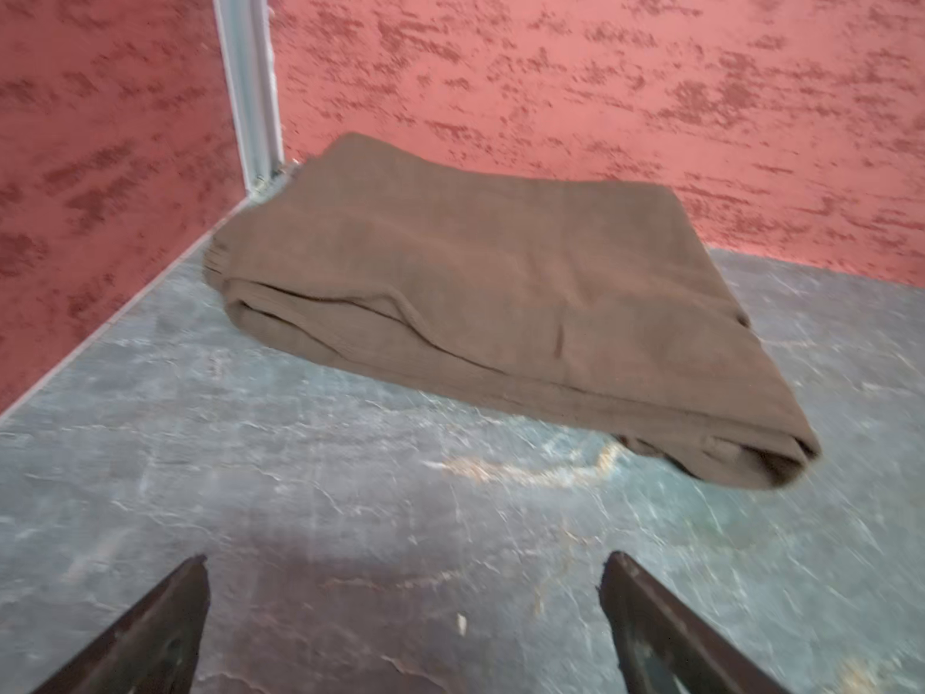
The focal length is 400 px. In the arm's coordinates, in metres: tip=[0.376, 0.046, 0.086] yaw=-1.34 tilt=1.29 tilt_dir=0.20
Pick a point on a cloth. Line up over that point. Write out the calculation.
Cloth: pixel (536, 297)
Where the gripper would land: (381, 661)
Error right in the image ≈ 0.085 m
Error up in the image ≈ 0.161 m
Image right, in the arm's axes = (cos(yaw), sin(yaw)) = (cos(-1.34), sin(-1.34)) = (0.229, -0.973)
Image up, in the arm's axes = (-sin(yaw), cos(yaw)) = (0.973, 0.229)
Move = error right × image right + error up × image up = 0.085 × (0.229, -0.973) + 0.161 × (0.973, 0.229) = (0.176, -0.046) m
New position = tip + move = (0.376, 0.046) + (0.176, -0.046) = (0.552, 0.000) m
Distance to move = √(0.176² + (-0.046)²) = 0.182 m
Lined up to begin with (within 0.02 m)? 0.182 ≥ 0.02, so no
